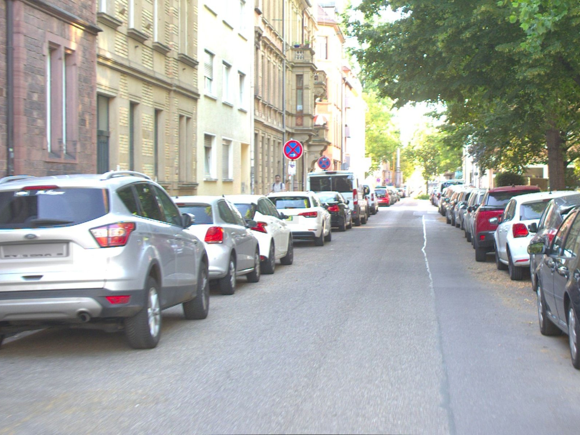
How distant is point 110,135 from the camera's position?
90.3 feet

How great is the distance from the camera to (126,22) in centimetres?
2785

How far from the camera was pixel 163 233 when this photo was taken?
12.1 meters

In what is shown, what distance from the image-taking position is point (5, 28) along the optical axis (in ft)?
66.9

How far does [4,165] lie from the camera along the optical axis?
20.3 meters

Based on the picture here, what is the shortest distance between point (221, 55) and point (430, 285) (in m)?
22.5

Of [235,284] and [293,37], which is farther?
[293,37]

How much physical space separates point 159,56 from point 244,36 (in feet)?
45.0

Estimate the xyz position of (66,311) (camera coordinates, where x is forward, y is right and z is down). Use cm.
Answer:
(1107, -199, 83)

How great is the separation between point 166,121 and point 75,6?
9150mm

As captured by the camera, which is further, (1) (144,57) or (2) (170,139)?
(2) (170,139)

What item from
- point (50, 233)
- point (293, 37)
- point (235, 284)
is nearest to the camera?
point (50, 233)

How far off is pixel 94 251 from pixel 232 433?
11.6 ft

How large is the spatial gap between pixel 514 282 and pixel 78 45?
9441 mm

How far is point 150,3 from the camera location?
30867 mm

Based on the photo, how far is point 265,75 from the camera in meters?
49.9

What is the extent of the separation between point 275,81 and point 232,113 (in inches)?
526

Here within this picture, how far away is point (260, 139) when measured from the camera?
163ft

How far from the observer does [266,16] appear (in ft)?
164

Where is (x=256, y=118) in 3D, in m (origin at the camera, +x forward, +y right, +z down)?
(48.19, -1.31, -3.83)

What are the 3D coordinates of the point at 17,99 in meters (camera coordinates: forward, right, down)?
(20.93, -4.58, -1.97)

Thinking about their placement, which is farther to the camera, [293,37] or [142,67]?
[293,37]

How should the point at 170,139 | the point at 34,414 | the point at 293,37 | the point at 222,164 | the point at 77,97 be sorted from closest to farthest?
the point at 34,414, the point at 77,97, the point at 170,139, the point at 222,164, the point at 293,37
